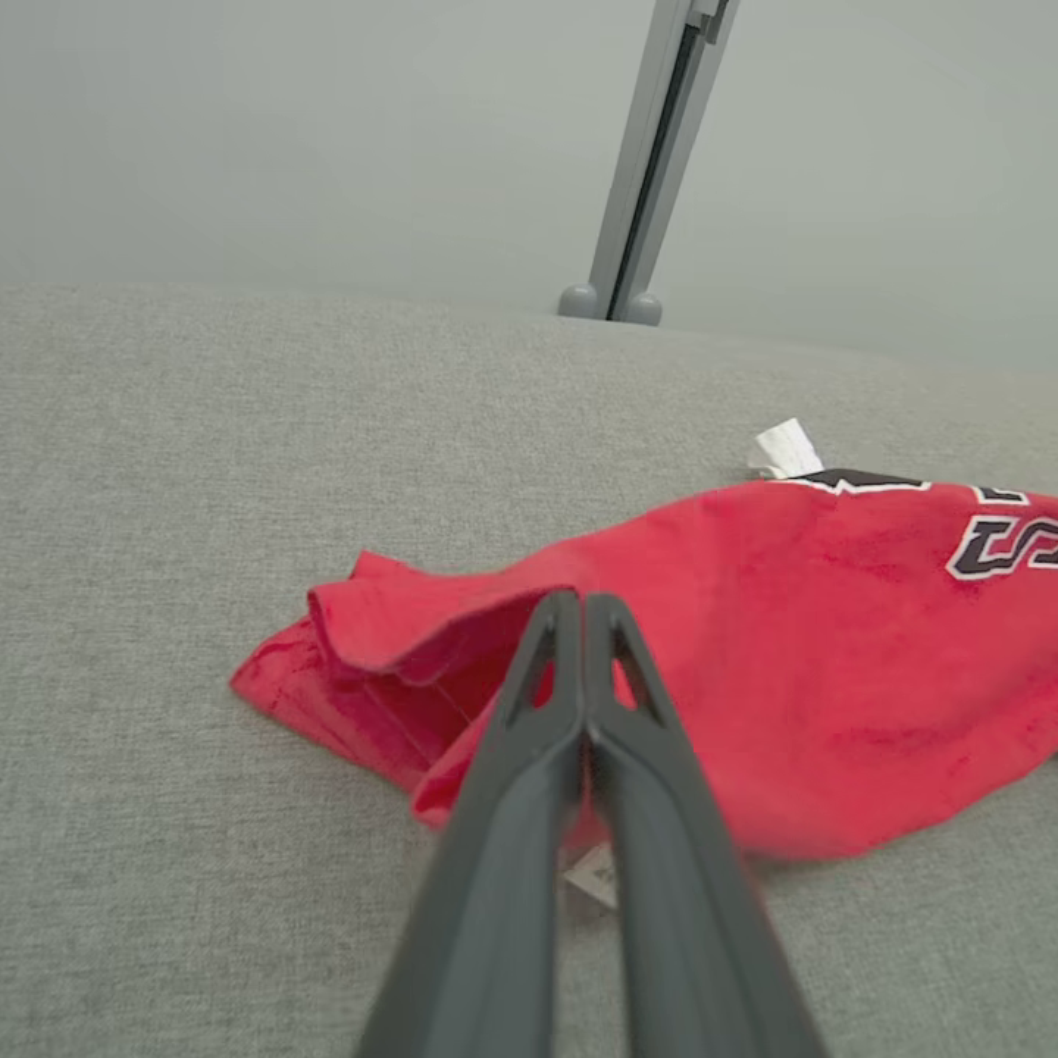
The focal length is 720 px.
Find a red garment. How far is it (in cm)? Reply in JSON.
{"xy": [902, 626], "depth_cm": 25.3}
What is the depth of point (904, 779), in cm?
23.1
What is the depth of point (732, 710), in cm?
21.2
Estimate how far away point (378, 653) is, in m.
0.18
